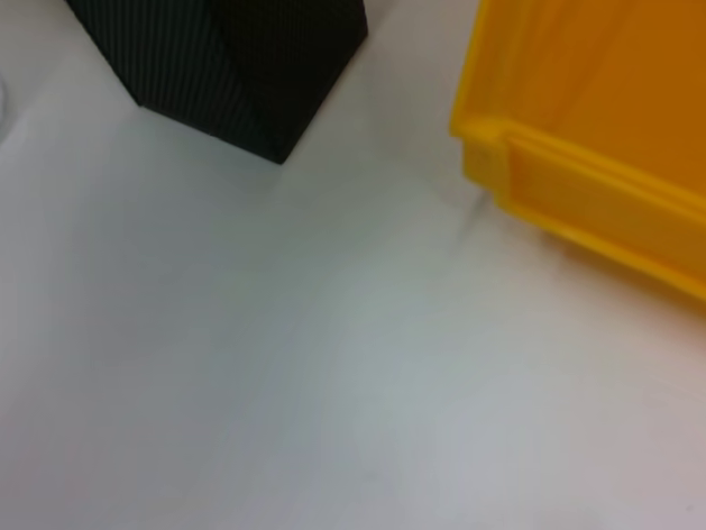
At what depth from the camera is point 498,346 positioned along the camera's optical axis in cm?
21.7

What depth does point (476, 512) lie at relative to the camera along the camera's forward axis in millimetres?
198

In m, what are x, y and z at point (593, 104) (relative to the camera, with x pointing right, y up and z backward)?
(0.087, 0.058, -0.247)

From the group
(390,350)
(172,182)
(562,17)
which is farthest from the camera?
(172,182)

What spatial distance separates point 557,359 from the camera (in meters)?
0.213

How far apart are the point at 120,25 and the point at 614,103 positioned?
17.1cm

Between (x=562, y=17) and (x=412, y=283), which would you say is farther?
(x=412, y=283)

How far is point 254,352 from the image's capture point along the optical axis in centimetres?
22.7

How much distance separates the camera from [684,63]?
24.9cm

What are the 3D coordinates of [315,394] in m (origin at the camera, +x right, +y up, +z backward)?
(-0.012, -0.042, -0.219)

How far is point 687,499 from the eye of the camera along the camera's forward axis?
0.629 ft

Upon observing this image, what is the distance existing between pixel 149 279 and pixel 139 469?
2.60 inches

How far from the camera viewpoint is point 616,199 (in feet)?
0.560

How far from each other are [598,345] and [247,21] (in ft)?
0.478

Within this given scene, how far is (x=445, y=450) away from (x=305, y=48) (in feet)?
0.468

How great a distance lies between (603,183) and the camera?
168 millimetres

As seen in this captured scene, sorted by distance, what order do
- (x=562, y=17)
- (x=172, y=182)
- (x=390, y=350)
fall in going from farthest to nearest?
(x=172, y=182)
(x=390, y=350)
(x=562, y=17)

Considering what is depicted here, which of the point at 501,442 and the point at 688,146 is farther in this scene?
the point at 688,146

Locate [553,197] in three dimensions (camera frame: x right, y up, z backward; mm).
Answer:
(55, 19, -186)

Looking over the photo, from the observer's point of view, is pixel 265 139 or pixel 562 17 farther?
pixel 265 139

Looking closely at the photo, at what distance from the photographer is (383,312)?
227 millimetres

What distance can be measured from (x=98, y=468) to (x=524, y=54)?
6.97 inches

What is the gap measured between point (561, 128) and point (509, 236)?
0.046m
